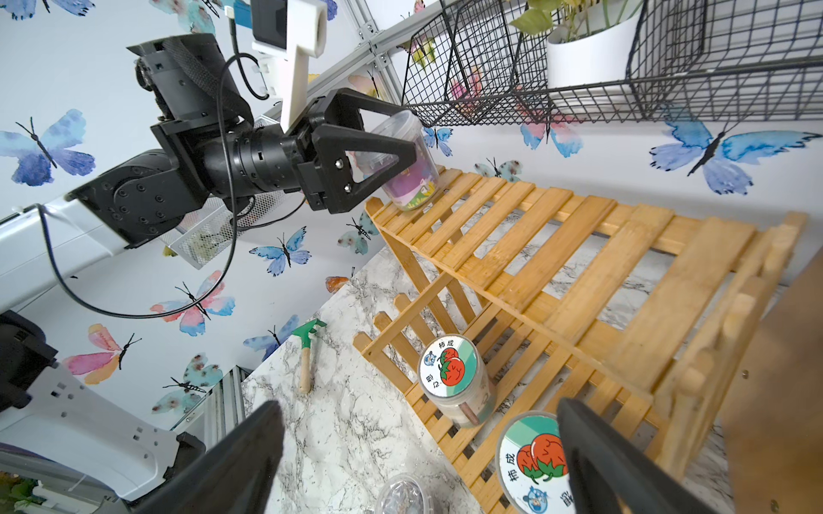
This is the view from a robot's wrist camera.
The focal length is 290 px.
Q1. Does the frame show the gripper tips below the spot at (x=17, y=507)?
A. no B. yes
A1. A. no

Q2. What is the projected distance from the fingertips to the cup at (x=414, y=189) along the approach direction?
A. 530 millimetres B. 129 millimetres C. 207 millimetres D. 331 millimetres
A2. C. 207 millimetres

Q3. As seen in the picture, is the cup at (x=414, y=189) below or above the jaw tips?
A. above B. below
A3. A. above

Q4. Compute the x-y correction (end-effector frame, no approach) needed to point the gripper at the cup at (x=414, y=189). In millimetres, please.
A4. 1 millimetre to the left; 18 millimetres up

